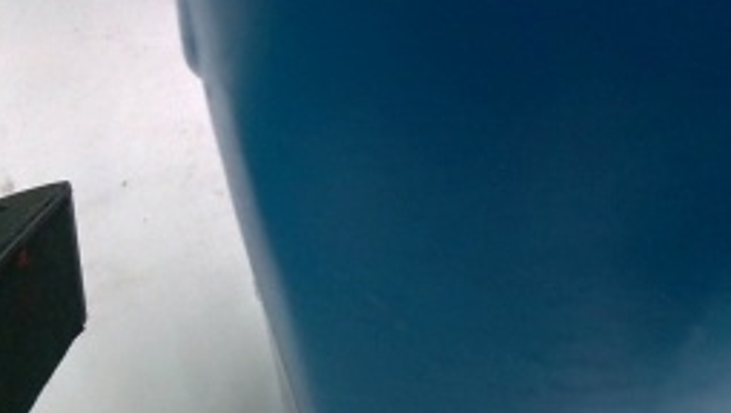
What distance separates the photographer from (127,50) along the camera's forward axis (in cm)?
24.9

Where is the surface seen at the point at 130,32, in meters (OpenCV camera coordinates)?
(-0.101, -0.075, 0.257)

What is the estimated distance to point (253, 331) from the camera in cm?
17.0

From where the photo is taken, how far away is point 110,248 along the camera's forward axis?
18.6 centimetres

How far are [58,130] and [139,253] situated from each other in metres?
0.070

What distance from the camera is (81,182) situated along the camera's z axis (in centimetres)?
20.3

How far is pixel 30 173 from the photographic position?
20.5 centimetres

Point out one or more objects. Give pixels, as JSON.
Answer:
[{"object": "bottle", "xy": [569, 139]}]

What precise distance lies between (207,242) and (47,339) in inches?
4.24

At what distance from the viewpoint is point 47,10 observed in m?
0.269

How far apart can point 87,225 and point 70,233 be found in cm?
11.5

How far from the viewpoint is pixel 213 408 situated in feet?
0.512

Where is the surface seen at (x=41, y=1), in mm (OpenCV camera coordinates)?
(-151, -96, 274)

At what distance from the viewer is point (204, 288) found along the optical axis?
178 millimetres
